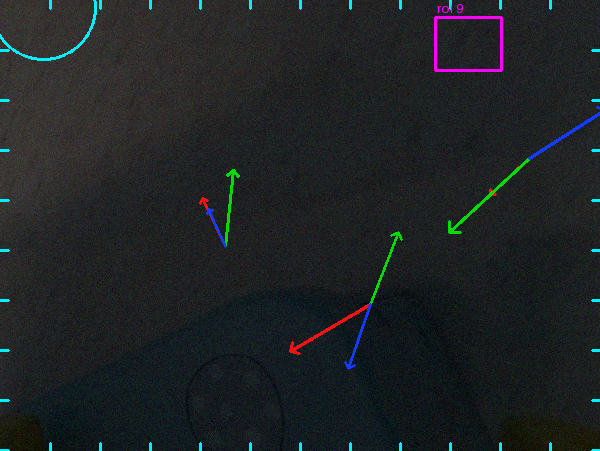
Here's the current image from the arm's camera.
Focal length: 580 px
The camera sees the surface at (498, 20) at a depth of 0.14 m.
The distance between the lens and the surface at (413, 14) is 0.15 m.
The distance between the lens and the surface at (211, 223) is 0.17 m.
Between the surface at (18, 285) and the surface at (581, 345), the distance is 0.17 m.
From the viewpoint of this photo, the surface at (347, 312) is 0.09 m away.
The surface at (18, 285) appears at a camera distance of 0.20 m.
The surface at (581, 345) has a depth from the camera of 0.13 m.
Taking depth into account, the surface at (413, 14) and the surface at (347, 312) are 0.10 m apart.
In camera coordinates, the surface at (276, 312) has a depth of 0.08 m.
